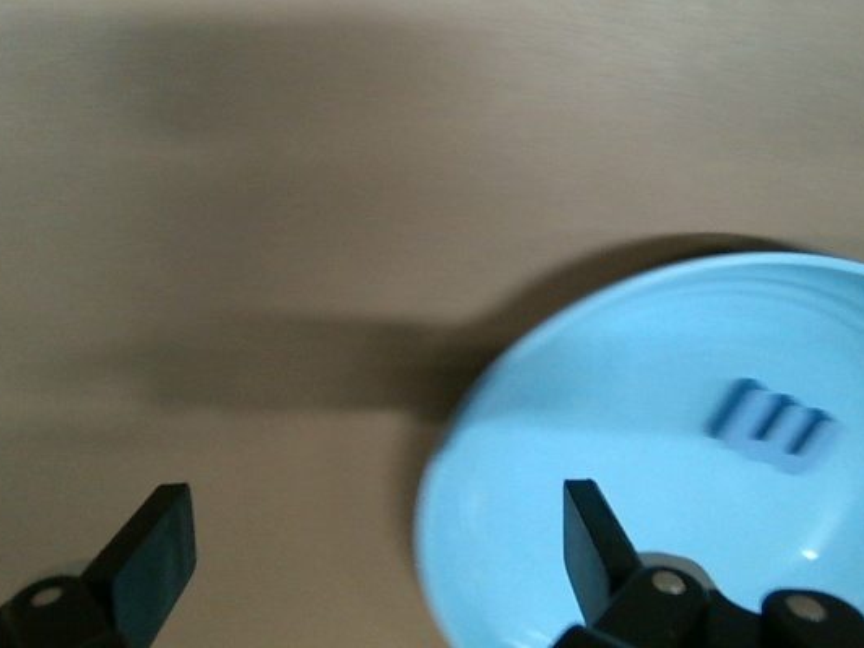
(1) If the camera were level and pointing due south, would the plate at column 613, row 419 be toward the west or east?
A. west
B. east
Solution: A.
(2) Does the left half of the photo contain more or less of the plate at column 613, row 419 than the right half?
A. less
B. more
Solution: A.
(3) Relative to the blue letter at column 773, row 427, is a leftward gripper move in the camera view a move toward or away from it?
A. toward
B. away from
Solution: B.
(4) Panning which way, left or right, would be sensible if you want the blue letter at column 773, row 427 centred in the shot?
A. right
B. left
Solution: A.
